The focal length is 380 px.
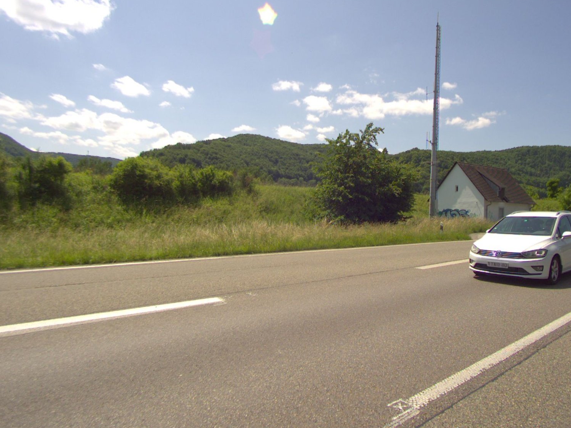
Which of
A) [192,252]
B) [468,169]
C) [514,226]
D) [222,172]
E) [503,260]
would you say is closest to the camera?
[503,260]

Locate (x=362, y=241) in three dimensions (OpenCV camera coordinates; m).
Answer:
(3.62, 1.22, 17.46)

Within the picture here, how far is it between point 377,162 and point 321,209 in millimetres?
5733

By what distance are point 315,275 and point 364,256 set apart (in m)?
4.08

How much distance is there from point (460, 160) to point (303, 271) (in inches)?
1463

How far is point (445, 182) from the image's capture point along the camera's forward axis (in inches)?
1668

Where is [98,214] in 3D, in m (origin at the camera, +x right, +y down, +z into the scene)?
(-11.55, 0.01, 24.52)

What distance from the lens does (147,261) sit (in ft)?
38.8

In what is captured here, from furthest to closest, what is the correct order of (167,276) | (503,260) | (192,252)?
(192,252) > (167,276) > (503,260)

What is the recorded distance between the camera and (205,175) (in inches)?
1235

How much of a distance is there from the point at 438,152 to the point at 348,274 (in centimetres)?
3150

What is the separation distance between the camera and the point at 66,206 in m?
24.1

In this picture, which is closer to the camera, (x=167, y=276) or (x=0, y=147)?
(x=167, y=276)

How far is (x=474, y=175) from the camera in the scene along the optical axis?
3959 centimetres

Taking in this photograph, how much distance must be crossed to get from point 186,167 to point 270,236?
16786 mm

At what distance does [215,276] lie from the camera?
8.81 metres

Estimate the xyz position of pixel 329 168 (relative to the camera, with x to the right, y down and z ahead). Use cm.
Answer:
(349, -345, 2998)

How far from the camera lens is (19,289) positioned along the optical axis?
7.80 m

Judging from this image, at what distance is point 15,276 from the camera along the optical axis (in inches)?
368

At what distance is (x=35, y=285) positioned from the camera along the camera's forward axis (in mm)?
8240

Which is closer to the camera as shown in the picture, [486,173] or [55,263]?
[55,263]

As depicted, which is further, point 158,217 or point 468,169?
point 468,169

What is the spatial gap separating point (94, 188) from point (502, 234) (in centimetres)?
2541
